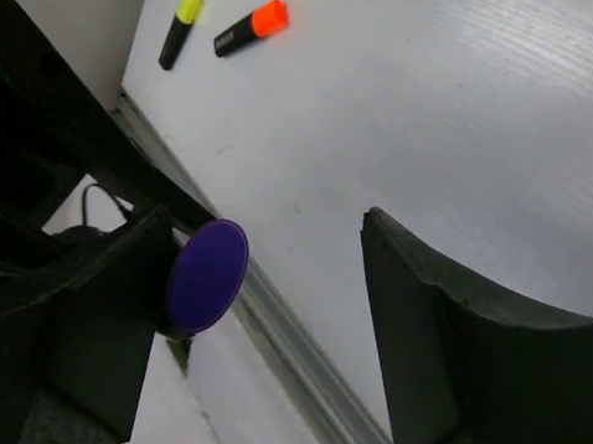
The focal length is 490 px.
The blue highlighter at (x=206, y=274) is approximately 0.016 meters in width.
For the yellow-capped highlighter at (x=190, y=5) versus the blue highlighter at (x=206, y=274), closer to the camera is the blue highlighter.
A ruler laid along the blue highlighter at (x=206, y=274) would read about 0.028 meters.
